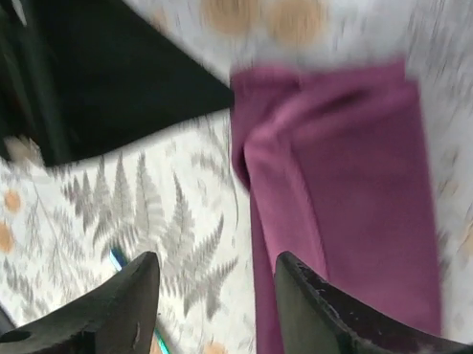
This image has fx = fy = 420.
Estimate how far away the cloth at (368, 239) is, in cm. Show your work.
True size ≈ 9.7 cm
Opposite edges: (253, 252), (435, 233)
Size in pixels = √((435 - 253)² + (252 - 233)²) = 183 px
Distance from the camera = focal length × true size / size in pixels = 420 × 9.7 / 183 = 22.3 cm
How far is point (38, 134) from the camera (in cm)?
13.9
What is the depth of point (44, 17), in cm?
13.4
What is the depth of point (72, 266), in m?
0.335
